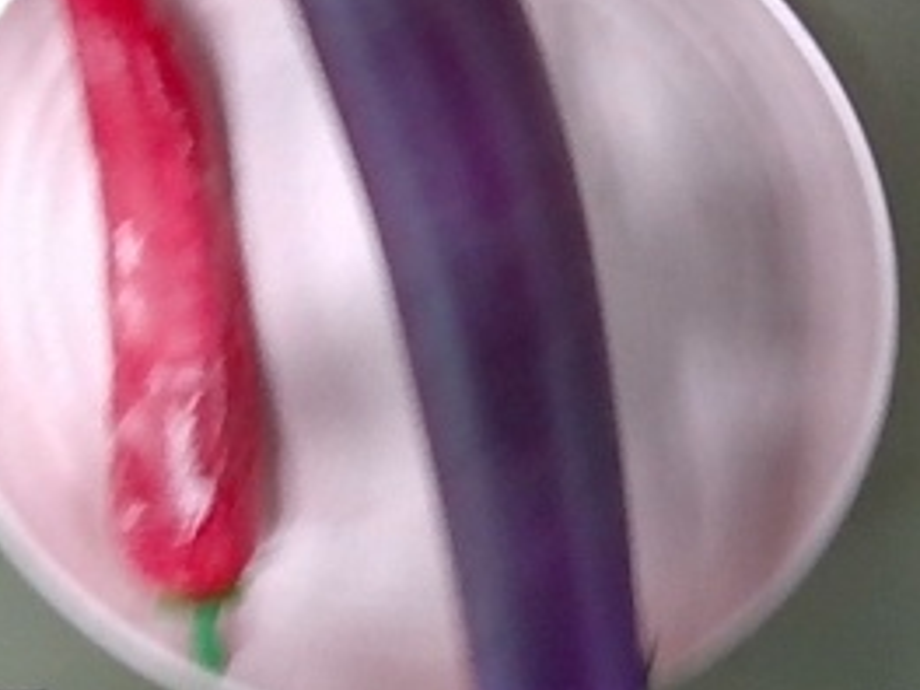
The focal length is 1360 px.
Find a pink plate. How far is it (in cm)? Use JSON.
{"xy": [725, 166], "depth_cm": 27.1}
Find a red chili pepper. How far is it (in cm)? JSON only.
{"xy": [190, 443], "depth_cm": 27.6}
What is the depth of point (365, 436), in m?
0.301
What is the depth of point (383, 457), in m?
0.302
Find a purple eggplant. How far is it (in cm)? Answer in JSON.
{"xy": [414, 15], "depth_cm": 21.3}
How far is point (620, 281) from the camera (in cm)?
28.4
